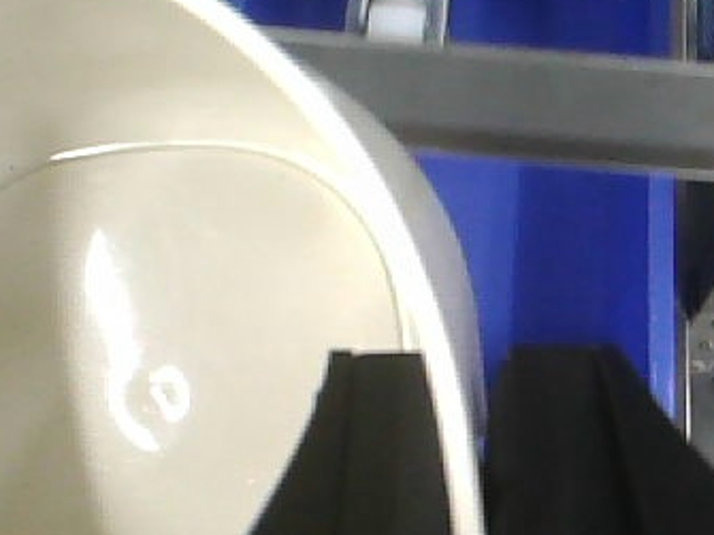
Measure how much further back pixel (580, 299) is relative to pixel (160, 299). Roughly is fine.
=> That's about 71 centimetres.
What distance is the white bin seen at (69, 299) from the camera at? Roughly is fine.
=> It's 19 centimetres away.
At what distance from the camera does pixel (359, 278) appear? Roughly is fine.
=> Approximately 17 centimetres.
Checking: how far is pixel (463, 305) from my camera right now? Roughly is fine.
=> I'd estimate 12 centimetres.
